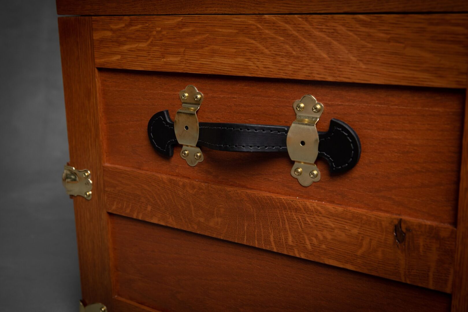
Q1. What is the real-world size of the horizontal wood rail near <289, 226> at its longest? A rough figure will do. Don't use digits.
A1. fourteen inches

Q2. The brass hardware near <304, 140>, length end to end? A rough figure will do. Don't use digits.
A2. four inches

Q3. How far away does the brass hardware near <304, 140> sit from the point where this was shot? A rough figure will do. Don't use digits.
A3. thirty inches

Q4. For the brass hardware near <304, 140>, is its width over 3 inches? Return a boolean.
A4. false

